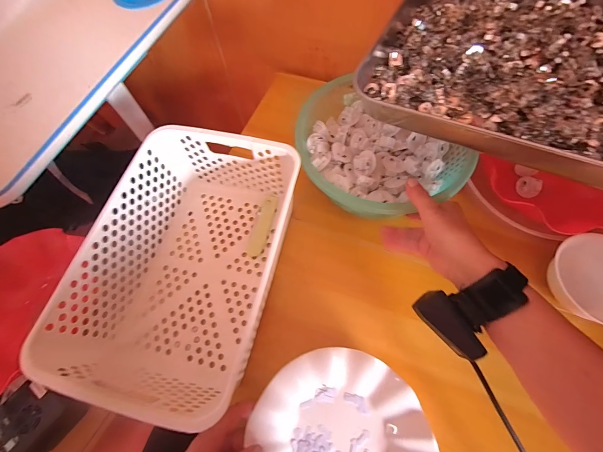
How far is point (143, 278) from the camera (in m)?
0.305
